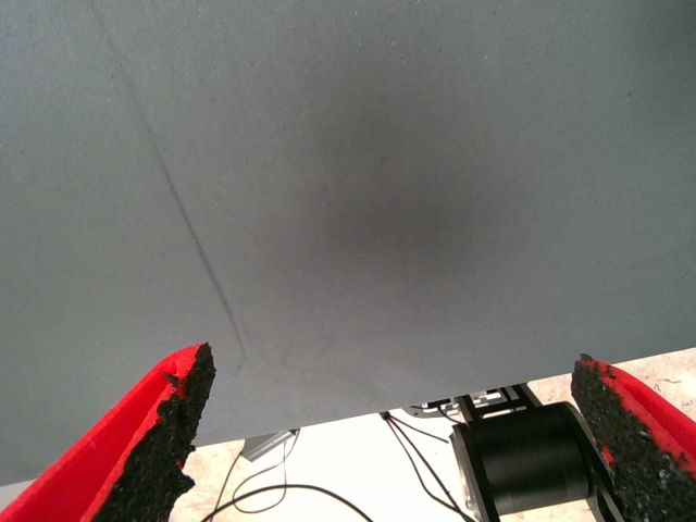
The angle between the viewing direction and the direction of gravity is 27 deg.
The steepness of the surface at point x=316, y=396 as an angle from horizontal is 0 deg.
